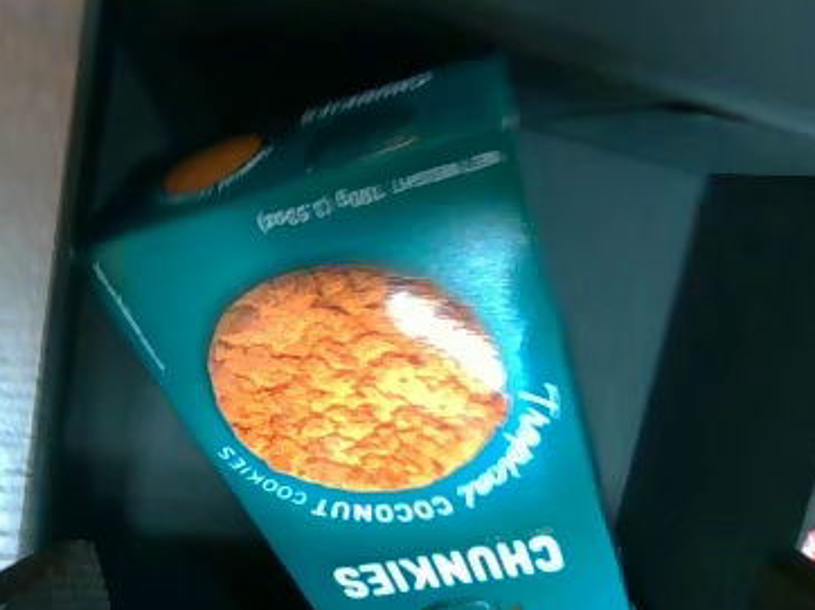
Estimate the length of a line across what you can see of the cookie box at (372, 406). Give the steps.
Real size ≈ 7.8 cm
Endpoints: (201, 446), (565, 363)
Size in pixels = √((565 − 201)² + (446 − 363)²) = 373 px
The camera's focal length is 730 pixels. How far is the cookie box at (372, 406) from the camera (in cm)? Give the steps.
Depth = focal length × real size ÷ size in pixels = 730 × 7.8 ÷ 373 = 15.3 cm
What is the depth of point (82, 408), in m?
0.204
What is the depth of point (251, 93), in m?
0.201
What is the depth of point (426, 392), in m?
0.146
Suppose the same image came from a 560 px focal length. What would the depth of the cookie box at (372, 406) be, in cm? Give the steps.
Depth = focal length × real size ÷ size in pixels = 560 × 7.8 ÷ 373 = 11.7 cm
